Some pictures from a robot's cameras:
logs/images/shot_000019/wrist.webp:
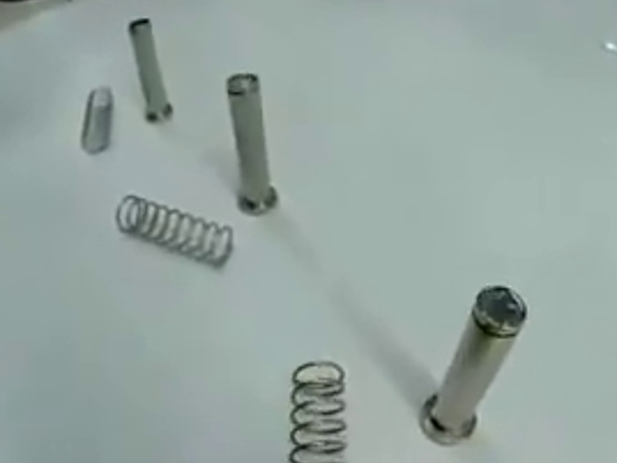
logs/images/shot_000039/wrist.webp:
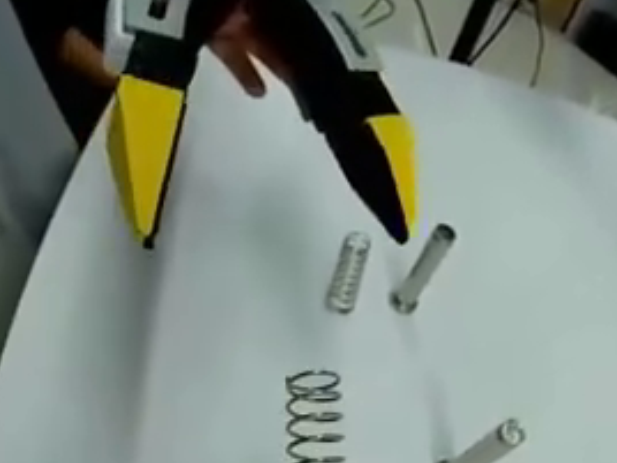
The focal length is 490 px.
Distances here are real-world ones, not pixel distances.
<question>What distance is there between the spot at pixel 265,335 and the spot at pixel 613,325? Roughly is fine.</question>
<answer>10 inches.</answer>
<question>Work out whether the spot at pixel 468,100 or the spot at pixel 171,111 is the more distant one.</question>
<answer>The spot at pixel 468,100.</answer>
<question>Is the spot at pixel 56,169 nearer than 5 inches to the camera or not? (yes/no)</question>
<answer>No.</answer>
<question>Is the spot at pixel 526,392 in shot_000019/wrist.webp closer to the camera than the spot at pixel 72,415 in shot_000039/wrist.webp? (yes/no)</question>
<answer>Yes.</answer>
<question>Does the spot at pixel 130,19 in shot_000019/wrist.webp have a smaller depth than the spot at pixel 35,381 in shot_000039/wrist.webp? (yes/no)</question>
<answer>No.</answer>
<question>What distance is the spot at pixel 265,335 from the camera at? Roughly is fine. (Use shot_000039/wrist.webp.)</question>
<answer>9 inches.</answer>
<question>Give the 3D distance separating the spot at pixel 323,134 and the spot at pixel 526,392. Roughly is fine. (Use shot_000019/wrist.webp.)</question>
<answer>6 inches.</answer>
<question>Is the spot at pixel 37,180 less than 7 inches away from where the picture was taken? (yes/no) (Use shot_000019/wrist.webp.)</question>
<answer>No.</answer>
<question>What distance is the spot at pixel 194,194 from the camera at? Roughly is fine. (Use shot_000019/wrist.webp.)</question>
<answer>8 inches.</answer>
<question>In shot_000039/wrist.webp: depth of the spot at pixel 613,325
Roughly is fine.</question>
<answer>12 inches.</answer>
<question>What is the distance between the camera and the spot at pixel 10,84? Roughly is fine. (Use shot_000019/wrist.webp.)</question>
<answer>13 inches.</answer>
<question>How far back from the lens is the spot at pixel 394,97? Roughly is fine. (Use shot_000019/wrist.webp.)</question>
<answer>11 inches.</answer>
